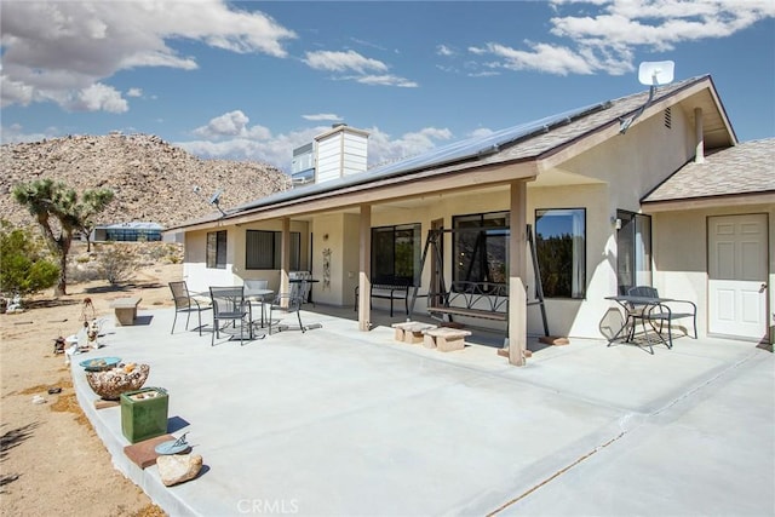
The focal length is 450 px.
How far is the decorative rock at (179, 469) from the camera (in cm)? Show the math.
Edge pixels: (156, 465), (203, 465)
Actual size ≈ 31.8 cm
Apparent size = 203 - 156 = 47 px
Depth = focal length · actual size / apparent size = 450 · 31.8 / 47 = 304.5 cm
